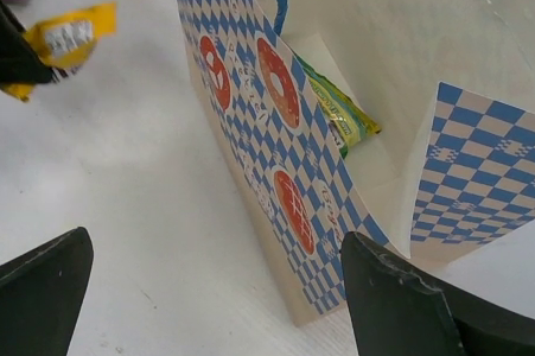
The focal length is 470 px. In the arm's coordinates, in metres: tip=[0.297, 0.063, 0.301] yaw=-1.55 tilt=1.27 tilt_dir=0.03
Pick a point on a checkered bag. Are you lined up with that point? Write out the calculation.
Checkered bag: pixel (467, 44)
Where the gripper would land if it went straight down: (241, 328)
Error right in the picture ≈ 0.143 m
Error up in the picture ≈ 0.145 m
Picture right, in the arm's axes = (cos(yaw), sin(yaw)) = (cos(-1.55), sin(-1.55)) = (0.021, -1.000)
Picture up, in the arm's axes = (-sin(yaw), cos(yaw)) = (1.000, 0.021)
Move = error right × picture right + error up × picture up = 0.143 × (0.021, -1.000) + 0.145 × (1.000, 0.021) = (0.148, -0.140) m
Target = tip + move = (0.297, 0.063) + (0.148, -0.140) = (0.445, -0.077) m
Length of the move = √(0.148² + (-0.140)²) = 0.204 m
Lined up (within 0.02 m)? 0.204 ≥ 0.02, so no
